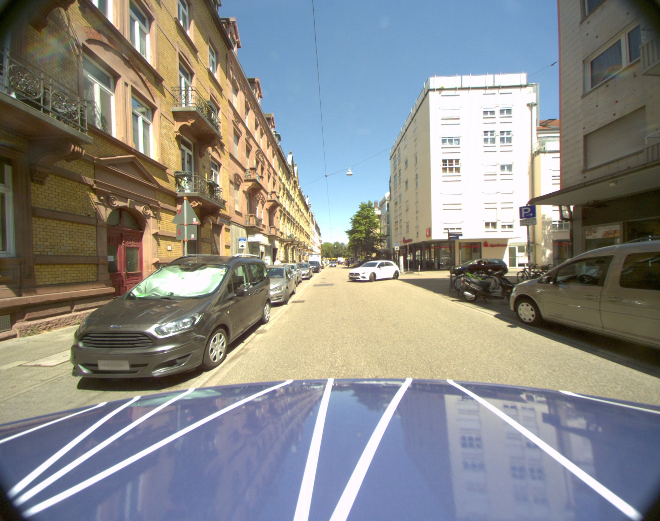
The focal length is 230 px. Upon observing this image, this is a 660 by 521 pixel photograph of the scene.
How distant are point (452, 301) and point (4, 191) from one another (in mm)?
12434

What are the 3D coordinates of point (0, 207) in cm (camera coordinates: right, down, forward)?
(-661, -111, 463)

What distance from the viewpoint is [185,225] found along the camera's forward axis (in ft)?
21.2

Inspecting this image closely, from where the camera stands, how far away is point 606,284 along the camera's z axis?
15.4 ft

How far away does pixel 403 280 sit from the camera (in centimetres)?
1674

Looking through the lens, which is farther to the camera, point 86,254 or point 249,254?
point 249,254

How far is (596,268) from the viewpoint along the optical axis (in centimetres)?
394

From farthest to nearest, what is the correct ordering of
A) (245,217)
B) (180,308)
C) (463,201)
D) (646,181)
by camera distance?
(463,201) > (245,217) > (646,181) > (180,308)

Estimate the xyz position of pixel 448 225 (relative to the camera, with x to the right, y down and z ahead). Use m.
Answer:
(11.21, -3.60, 22.15)

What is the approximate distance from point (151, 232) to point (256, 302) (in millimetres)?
6196

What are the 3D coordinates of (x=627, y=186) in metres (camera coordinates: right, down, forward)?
(7.94, -2.04, 6.20)

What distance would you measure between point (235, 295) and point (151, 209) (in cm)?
675

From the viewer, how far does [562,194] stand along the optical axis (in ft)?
25.3

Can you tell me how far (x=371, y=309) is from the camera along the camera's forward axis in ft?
24.7

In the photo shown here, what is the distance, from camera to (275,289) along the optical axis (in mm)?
7858

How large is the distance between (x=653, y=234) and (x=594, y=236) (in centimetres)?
143

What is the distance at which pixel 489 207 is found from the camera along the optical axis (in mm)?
22032

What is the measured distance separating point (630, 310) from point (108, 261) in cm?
1186

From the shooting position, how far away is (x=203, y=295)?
11.2 ft

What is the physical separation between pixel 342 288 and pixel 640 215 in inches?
450

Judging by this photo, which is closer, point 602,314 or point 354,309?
point 602,314

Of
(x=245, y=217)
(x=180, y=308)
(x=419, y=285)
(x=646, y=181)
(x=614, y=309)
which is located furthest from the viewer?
(x=245, y=217)

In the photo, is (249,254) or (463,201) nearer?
(249,254)
